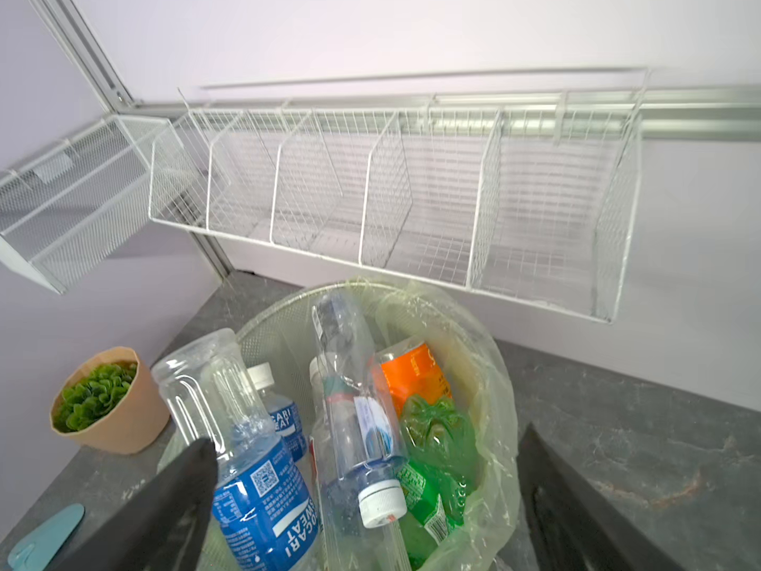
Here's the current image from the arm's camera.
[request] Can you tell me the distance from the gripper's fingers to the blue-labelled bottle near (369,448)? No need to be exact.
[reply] 0.21 m from the fingertips.
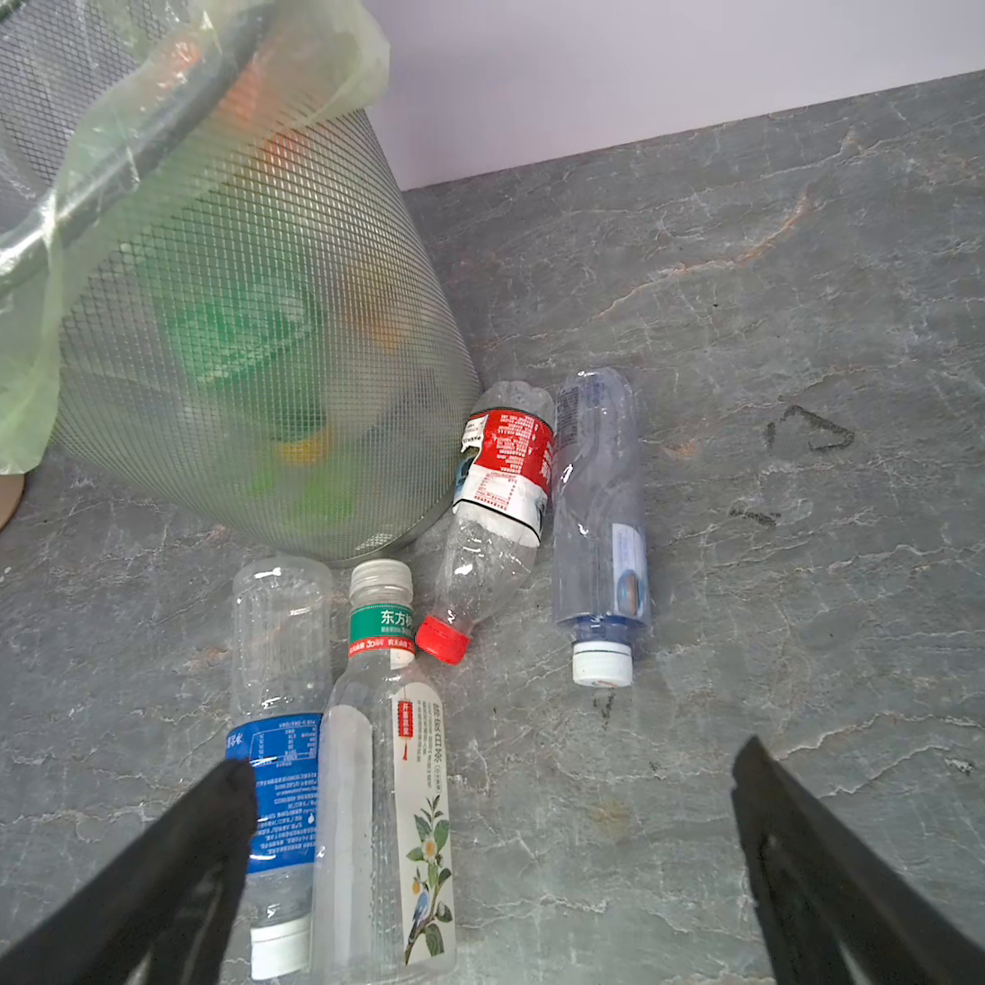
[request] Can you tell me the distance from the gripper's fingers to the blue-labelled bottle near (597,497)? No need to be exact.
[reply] 0.24 m from the fingertips.
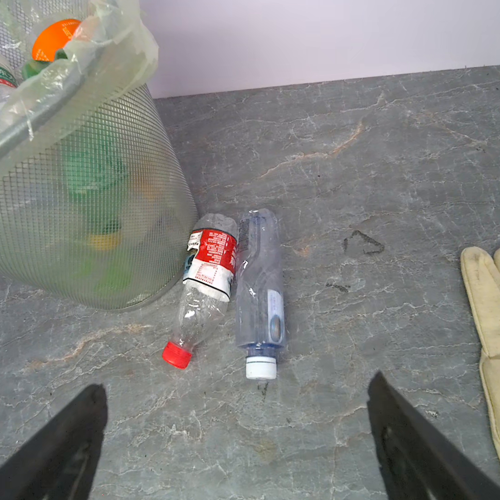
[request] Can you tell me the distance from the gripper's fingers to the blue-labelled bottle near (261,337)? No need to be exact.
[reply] 0.23 m from the fingertips.
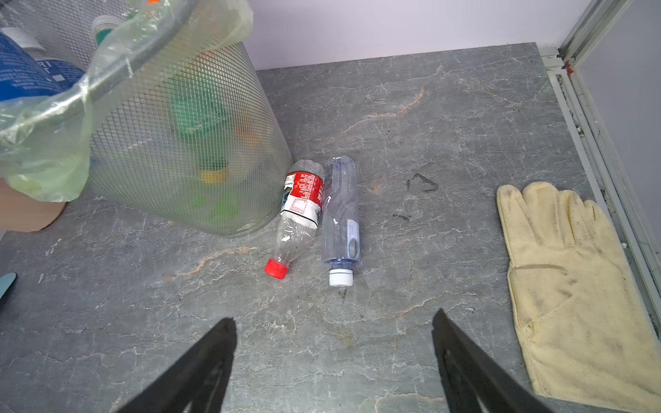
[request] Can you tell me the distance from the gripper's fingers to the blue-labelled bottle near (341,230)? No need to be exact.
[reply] 0.23 m from the fingertips.
